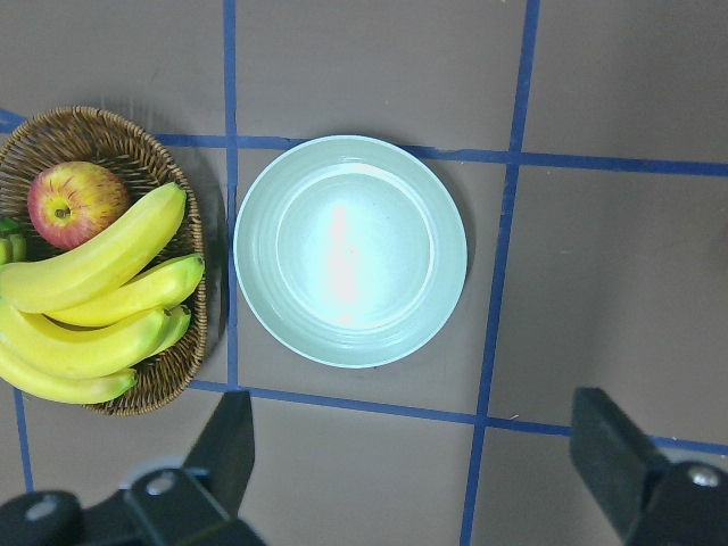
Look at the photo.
Compute the distance between the fingertips and the plate at pixel <349, 249>. Give it in meters. Number only. -> 0.304
